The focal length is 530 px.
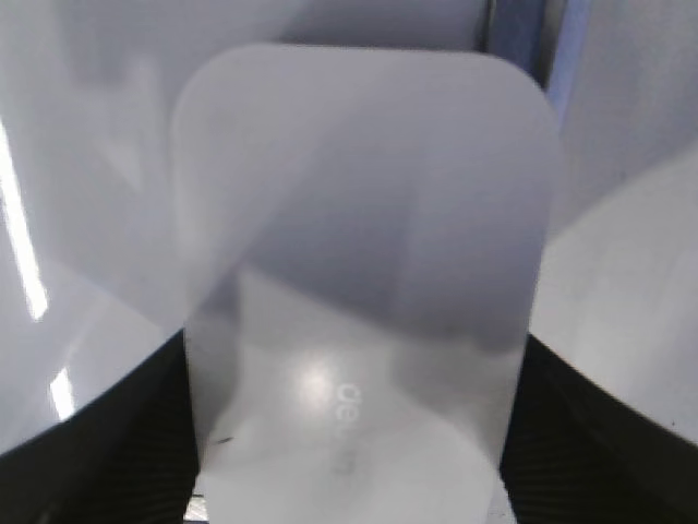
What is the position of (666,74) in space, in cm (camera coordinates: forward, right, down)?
(12.0, 7.0, -3.7)

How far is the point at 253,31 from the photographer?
0.12 metres

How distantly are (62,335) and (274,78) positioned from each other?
116 mm

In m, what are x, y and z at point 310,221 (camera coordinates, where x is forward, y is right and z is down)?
(0.087, -0.007, -0.003)

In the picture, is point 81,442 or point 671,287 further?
point 671,287

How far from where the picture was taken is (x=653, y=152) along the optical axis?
12.8 cm

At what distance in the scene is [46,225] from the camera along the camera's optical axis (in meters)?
0.14

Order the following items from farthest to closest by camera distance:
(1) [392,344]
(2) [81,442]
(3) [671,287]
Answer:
(3) [671,287] > (1) [392,344] > (2) [81,442]

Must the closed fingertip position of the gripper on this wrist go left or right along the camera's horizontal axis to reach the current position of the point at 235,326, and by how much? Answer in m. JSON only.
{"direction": "left", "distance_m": 0.019}

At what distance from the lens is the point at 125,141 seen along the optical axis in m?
0.13

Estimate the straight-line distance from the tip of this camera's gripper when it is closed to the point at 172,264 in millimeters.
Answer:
56

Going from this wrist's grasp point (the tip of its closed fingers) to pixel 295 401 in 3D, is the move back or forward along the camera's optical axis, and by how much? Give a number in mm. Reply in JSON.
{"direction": "back", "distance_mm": 21}

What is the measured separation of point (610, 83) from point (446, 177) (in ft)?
0.20

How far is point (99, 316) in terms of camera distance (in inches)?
6.01

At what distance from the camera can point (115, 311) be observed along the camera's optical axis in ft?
0.50

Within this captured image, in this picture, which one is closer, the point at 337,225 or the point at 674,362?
the point at 337,225

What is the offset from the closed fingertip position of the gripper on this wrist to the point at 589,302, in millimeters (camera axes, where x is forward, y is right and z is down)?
(26, 66, -9)

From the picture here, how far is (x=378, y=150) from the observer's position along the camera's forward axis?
0.08m

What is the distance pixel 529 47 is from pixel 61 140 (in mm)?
109

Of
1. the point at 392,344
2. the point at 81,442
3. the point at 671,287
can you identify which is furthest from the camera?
the point at 671,287

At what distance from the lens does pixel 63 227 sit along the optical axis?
141mm

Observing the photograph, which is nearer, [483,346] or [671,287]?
[483,346]

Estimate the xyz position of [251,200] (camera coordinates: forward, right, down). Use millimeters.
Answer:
(86, -16, -7)

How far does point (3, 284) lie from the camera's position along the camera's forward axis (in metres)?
0.15

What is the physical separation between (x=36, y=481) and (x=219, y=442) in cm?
4.4

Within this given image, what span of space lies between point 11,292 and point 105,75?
2.74 inches
